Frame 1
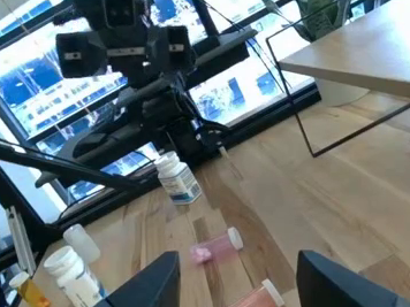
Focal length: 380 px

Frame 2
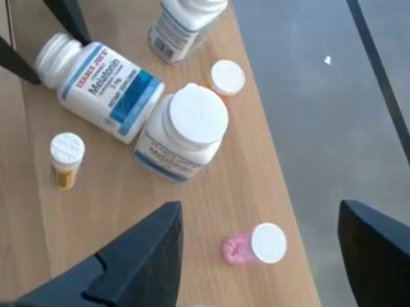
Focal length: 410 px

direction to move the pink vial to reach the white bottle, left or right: left
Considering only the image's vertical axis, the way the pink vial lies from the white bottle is down.
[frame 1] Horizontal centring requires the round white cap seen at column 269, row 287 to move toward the left.
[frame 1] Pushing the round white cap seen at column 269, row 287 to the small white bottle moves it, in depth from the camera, farther
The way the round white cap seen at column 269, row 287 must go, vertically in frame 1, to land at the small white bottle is up.
